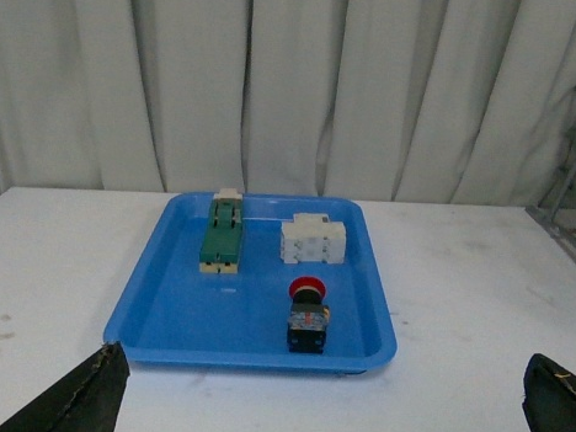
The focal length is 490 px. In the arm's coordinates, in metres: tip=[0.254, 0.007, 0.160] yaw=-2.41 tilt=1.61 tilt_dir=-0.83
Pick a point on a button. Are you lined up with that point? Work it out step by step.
Button: pixel (308, 313)
Spot straight below the gripper: below the image
Error right in the image ≈ 0.031 m
Error up in the image ≈ 0.298 m
Image right, in the arm's axes = (cos(yaw), sin(yaw)) = (cos(-2.41), sin(-2.41)) = (-0.744, -0.668)
Image up, in the arm's axes = (-sin(yaw), cos(yaw)) = (0.668, -0.744)
Move = error right * image right + error up * image up = 0.031 * (-0.744, -0.668) + 0.298 * (0.668, -0.744) = (0.176, -0.242) m
Target = tip + move = (0.254, 0.007) + (0.176, -0.242) = (0.430, -0.235) m
Length of the move = sqrt(0.176^2 + (-0.242)^2) = 0.299 m
Lined up (within 0.02 m)? 0.299 >= 0.02, so no
